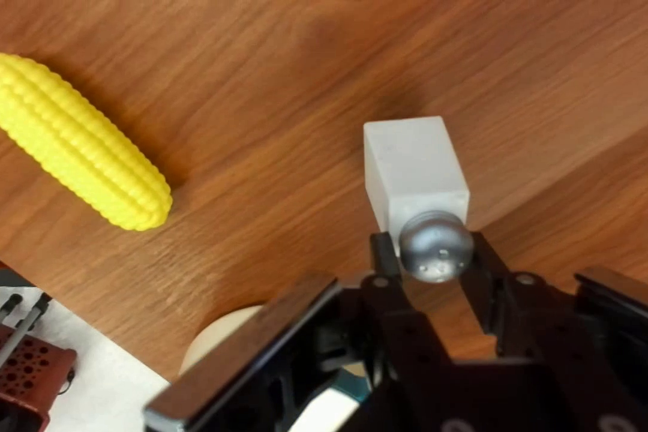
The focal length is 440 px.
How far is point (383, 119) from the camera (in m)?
0.207
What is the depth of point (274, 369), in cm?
9.4
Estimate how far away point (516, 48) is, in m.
0.193
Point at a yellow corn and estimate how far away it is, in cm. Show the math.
Pixel: (72, 141)
Endpoints: (44, 170), (98, 110)
Apparent size = sqrt((98 - 44)**2 + (170 - 110)**2) = 81 px
True size ~ 3.5 cm
Depth = focal length * true size / apparent size = 440 * 3.5 / 81 = 19.0 cm
